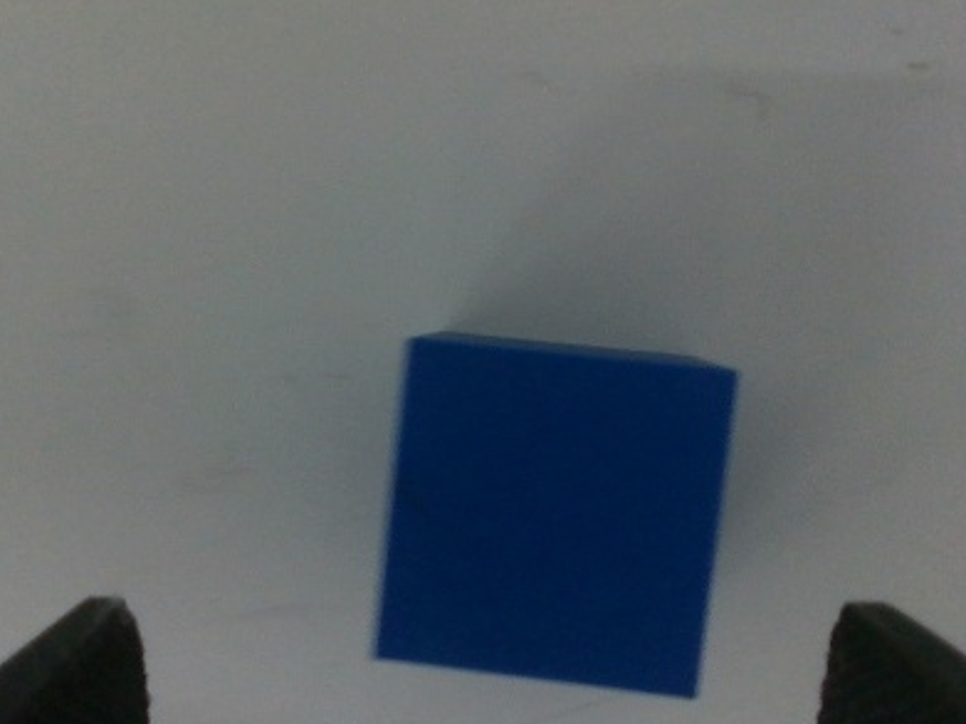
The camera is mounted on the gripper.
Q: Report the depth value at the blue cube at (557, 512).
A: 6.3 in
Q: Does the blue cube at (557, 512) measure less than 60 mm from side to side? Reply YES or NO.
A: YES
